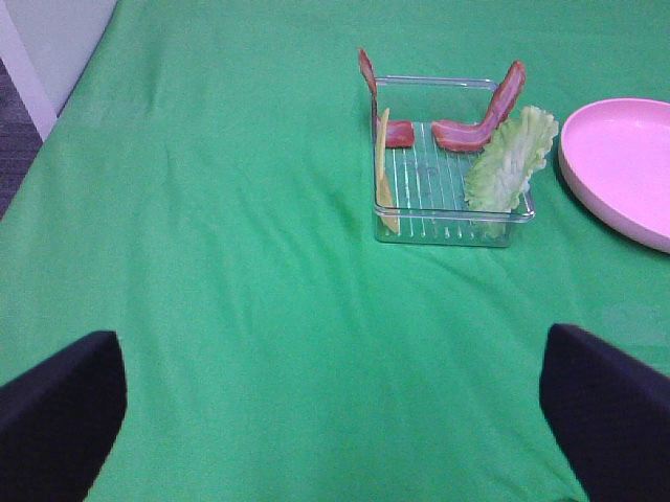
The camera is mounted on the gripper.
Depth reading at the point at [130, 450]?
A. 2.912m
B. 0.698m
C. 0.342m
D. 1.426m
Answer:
C. 0.342m
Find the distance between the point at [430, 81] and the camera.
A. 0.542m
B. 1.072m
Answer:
A. 0.542m
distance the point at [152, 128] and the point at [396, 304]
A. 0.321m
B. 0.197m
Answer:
A. 0.321m
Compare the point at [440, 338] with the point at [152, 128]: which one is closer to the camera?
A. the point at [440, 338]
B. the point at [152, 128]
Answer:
A. the point at [440, 338]
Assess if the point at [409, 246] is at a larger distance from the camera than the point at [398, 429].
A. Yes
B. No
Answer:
A. Yes
